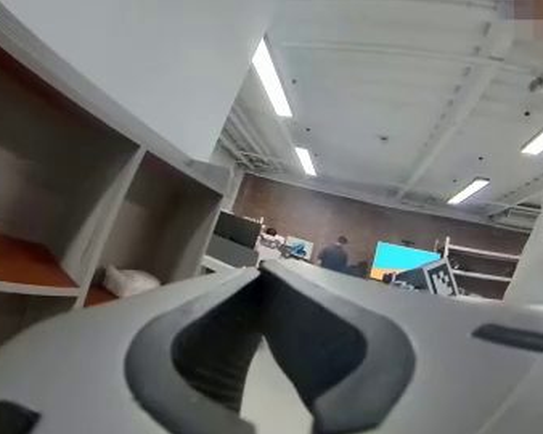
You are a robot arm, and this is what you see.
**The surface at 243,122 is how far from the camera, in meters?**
3.48 metres.

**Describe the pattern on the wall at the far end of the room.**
brick pattern

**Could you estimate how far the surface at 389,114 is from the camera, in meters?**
2.39 metres.

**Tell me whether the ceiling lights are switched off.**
No, they're lit.

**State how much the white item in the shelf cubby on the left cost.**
The photo doesn't show what that item cost, so I can't tell.

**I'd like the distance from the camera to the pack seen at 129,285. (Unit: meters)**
0.42 metres.

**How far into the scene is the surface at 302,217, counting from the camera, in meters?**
5.02 metres.

